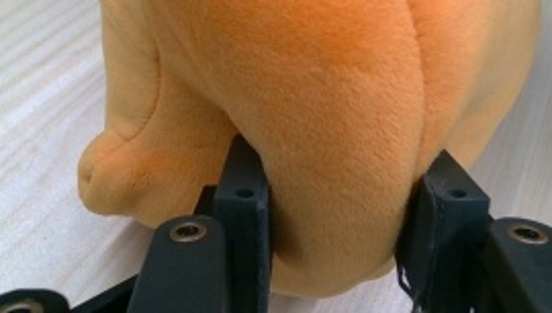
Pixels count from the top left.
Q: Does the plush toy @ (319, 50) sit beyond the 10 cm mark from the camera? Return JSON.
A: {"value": false}
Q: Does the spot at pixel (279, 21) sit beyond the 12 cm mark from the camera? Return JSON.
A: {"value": false}
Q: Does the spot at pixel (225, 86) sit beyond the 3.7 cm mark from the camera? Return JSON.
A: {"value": true}
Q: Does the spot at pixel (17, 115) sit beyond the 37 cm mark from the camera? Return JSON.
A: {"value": false}
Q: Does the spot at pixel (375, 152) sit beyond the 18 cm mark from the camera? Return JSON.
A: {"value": false}
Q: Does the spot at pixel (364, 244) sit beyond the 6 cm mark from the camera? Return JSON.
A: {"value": true}
